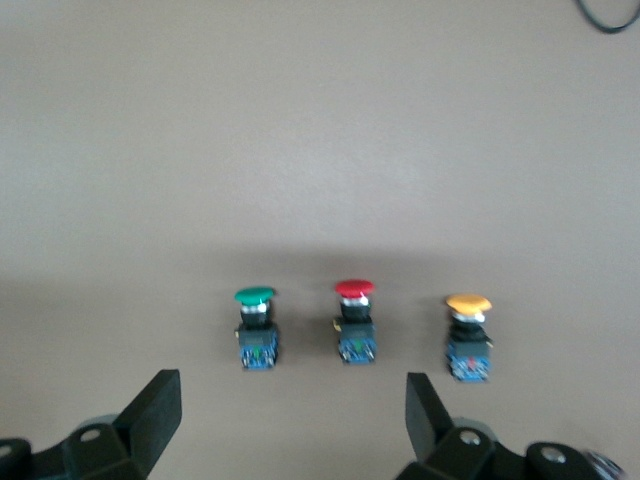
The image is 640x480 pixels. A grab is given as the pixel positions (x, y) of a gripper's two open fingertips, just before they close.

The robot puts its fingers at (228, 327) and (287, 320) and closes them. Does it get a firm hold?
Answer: Yes

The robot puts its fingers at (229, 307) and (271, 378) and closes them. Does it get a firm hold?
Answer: Yes

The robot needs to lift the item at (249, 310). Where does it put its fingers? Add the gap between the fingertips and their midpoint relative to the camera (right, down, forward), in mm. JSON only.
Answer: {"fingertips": [[230, 326], [286, 323]], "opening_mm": 59, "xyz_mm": [-66, 86, 400]}

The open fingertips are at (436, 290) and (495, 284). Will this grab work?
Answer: No

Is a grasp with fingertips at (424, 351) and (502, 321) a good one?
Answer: Yes

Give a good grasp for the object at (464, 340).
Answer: [[437, 337], [495, 334]]

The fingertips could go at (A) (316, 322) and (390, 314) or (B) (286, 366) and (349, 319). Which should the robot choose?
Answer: A

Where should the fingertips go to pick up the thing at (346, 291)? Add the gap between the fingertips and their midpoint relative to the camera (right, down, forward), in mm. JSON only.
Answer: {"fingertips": [[324, 319], [383, 317]], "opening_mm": 60, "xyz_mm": [32, 78, 394]}

